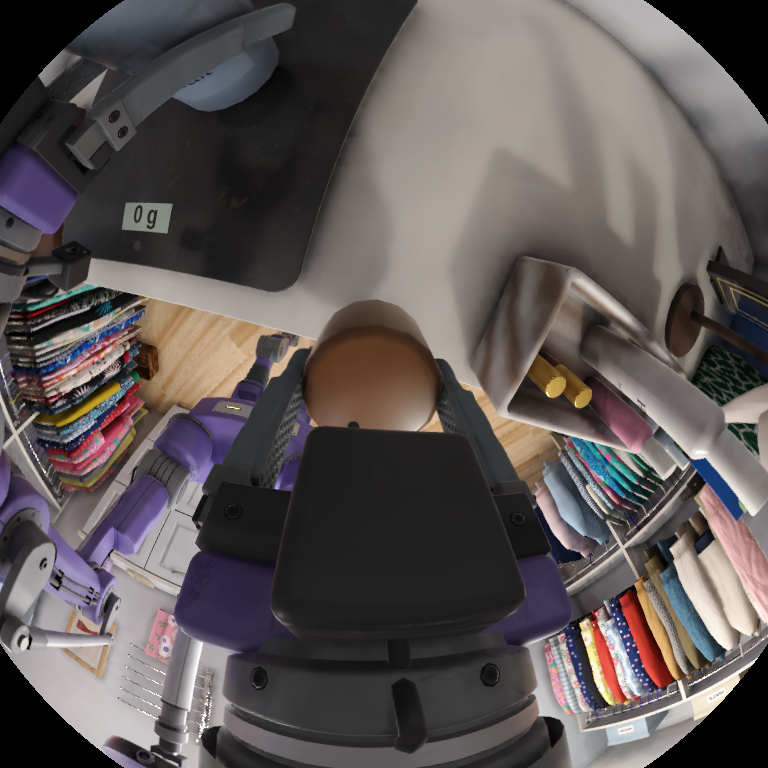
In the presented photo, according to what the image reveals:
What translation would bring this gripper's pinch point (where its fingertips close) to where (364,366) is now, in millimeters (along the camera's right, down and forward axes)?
(-1, 3, -43)

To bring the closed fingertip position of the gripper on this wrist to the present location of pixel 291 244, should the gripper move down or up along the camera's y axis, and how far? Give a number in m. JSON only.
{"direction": "up", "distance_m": 0.083}

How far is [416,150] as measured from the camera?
0.507 feet

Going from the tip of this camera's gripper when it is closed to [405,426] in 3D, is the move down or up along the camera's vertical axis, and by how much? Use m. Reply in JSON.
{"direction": "down", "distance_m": 0.033}

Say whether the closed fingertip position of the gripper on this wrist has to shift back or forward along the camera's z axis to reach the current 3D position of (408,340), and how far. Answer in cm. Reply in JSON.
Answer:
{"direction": "back", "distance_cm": 4.7}

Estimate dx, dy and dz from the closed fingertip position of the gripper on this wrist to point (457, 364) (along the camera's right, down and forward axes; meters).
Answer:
(0.073, -0.006, 0.076)

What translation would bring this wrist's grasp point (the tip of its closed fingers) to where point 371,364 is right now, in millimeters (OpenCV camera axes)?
(2, 2, -43)

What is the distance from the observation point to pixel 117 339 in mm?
952

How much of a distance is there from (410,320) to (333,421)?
0.231ft

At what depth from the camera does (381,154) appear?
0.16 metres

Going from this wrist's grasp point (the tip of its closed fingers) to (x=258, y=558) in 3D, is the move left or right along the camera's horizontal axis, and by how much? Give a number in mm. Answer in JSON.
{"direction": "left", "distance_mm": 17}

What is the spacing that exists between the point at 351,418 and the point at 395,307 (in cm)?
7.0

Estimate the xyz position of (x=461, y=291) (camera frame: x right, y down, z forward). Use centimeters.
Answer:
(6.3, -7.5, 21.1)

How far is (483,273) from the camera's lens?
0.670 ft

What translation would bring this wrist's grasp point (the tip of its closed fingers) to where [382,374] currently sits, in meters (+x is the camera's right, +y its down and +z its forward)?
(0.007, 0.007, -0.041)

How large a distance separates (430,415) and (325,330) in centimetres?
7.0

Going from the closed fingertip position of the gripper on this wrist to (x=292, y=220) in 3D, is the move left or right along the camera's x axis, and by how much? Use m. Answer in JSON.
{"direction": "left", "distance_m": 0.054}

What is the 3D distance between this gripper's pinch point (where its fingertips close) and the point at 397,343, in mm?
50

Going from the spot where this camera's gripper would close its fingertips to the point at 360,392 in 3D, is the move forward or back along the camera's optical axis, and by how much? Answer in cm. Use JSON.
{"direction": "back", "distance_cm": 3.6}

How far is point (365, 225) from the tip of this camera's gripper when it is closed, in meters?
0.11
